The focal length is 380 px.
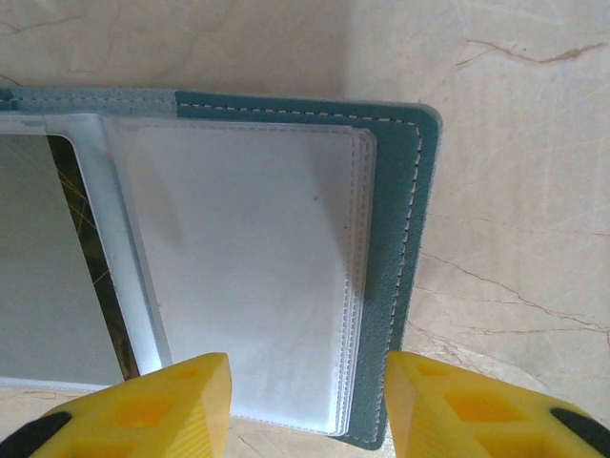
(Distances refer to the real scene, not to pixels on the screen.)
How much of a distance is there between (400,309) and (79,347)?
10.0 cm

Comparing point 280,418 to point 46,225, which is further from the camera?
point 280,418

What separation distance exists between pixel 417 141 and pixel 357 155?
0.044 feet

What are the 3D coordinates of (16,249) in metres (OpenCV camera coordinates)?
(-0.078, 0.005, 0.102)

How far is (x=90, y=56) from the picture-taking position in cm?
8.8

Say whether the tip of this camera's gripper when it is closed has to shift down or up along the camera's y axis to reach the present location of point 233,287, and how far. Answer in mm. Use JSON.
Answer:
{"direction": "up", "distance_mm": 20}

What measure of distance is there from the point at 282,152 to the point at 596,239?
91 millimetres

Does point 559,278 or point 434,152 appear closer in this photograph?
point 434,152

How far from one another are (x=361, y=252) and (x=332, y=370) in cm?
4.1

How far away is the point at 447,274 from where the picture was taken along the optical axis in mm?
112

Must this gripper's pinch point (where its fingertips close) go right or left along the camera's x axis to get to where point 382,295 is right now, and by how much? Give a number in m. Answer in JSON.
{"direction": "right", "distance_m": 0.020}

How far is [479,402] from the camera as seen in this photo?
0.070 metres

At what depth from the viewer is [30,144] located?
88 mm

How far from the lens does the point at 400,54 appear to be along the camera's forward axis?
0.276ft

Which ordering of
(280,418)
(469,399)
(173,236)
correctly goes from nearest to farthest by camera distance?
(469,399)
(173,236)
(280,418)

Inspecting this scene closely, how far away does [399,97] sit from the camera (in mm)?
89

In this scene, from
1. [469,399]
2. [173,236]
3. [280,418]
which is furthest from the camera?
[280,418]

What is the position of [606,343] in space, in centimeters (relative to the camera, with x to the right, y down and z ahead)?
(10.0, 3.7, 12.1)

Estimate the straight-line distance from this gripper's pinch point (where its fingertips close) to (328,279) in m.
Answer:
0.024

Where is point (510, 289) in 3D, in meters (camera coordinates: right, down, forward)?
(0.064, 0.018, 0.113)

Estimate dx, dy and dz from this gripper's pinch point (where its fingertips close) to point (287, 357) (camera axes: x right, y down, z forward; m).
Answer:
(-0.005, 0.002, 0.018)

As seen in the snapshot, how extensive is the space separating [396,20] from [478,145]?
3.6 centimetres

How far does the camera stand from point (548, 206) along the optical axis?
100 mm

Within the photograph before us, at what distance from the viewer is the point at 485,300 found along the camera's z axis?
115mm

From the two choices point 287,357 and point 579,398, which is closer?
point 287,357

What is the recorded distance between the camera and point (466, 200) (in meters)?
0.100

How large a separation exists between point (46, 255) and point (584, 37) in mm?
142
